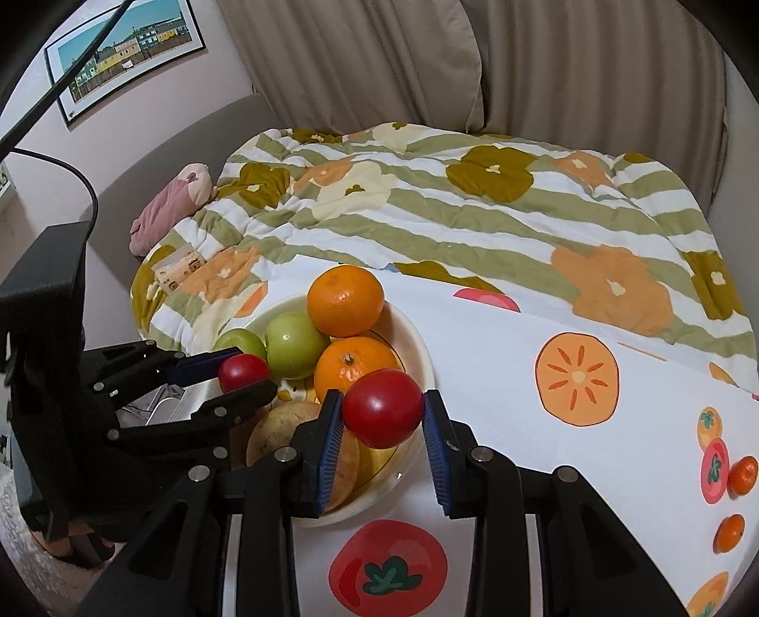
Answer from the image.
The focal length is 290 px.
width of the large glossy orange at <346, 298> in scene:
6 cm
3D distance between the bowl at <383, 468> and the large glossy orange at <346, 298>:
12 cm
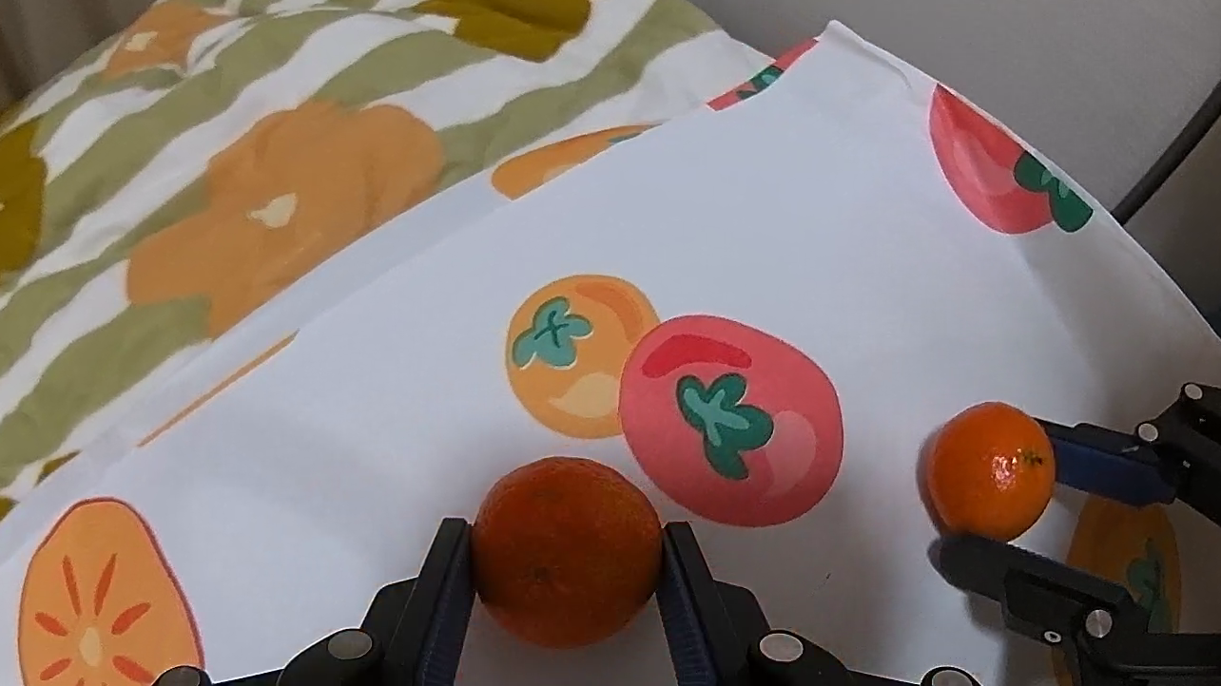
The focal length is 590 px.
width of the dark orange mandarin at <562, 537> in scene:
4 cm
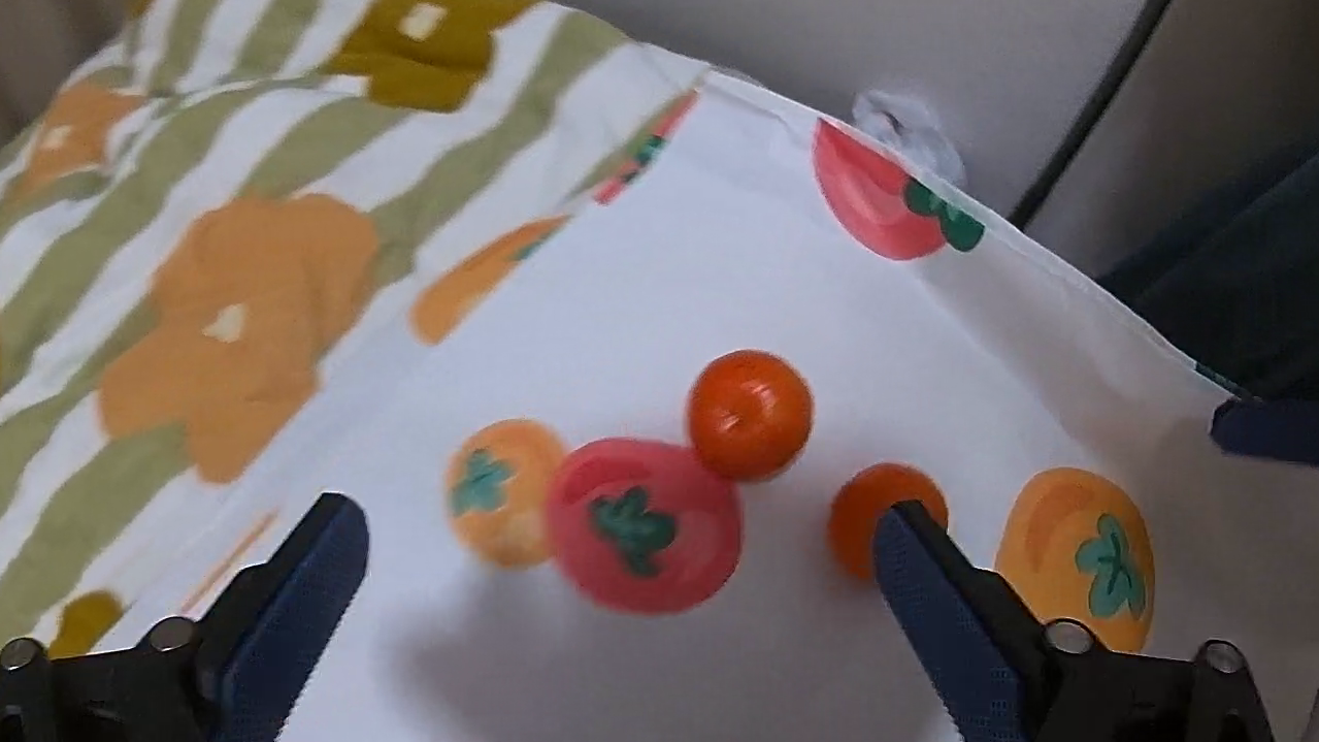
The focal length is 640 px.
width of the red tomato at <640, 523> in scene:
6 cm
